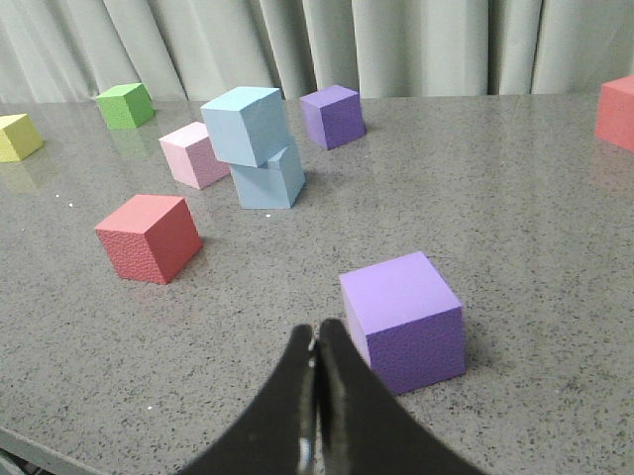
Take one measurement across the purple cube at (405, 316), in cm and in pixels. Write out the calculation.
Physical size ≈ 8.5 cm
Edge pixels: (388, 260), (426, 386)
Apparent size = √((426 − 388)² + (386 − 260)²) = 132 px
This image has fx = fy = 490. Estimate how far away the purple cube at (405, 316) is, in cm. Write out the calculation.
Depth = focal length × physical size / apparent size = 490 × 8.5 / 132 = 31.6 cm
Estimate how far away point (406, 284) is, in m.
0.314
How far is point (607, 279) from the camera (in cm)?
36.9
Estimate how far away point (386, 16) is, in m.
0.724
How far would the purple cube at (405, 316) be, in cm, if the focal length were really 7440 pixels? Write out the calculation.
Depth = focal length × physical size / apparent size = 7440 × 8.5 / 132 = 479.1 cm
